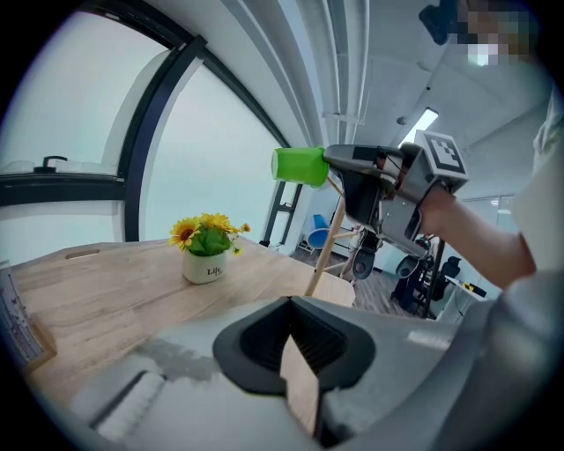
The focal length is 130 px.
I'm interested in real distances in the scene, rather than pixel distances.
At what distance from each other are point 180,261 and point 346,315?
0.47 meters

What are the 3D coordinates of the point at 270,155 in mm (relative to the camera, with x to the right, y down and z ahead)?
(-190, -896, 1484)

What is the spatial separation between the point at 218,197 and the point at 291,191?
162.4 centimetres

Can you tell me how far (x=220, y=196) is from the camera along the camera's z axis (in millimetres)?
1069

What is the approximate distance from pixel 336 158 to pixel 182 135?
3.087ft

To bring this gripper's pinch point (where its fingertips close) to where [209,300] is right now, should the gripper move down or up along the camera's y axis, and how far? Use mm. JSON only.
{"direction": "down", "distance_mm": 113}

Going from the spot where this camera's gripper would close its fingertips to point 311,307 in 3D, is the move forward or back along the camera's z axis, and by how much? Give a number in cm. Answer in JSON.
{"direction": "back", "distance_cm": 2.5}

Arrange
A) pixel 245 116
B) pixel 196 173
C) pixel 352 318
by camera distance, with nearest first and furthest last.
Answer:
pixel 352 318 → pixel 196 173 → pixel 245 116

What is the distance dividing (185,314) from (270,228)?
1854mm

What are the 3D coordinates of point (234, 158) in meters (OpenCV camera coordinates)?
(-0.445, -0.623, 1.040)

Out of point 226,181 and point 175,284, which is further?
point 226,181

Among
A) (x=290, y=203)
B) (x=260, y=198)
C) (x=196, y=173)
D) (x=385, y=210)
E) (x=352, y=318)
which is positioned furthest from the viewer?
(x=290, y=203)

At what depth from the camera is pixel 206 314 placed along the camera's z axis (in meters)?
0.23

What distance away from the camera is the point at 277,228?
2484mm

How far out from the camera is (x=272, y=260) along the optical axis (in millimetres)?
577

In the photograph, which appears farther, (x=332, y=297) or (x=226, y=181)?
(x=226, y=181)

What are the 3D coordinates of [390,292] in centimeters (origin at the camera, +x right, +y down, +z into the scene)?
(217.0, 130.2, 217.6)

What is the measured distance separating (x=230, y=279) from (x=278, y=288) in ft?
0.48

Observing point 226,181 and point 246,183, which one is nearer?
point 226,181

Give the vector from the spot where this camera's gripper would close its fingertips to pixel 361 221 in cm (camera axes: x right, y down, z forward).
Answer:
(10.6, -6.5, 7.4)

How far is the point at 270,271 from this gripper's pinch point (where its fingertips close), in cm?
39.1

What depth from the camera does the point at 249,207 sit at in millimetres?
1504

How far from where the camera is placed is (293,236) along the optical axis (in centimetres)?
291.5

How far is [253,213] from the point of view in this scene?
1.61 metres

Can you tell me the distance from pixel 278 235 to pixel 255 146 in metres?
1.79

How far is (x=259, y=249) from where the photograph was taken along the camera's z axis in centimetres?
64.5

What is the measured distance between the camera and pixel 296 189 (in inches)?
105.59
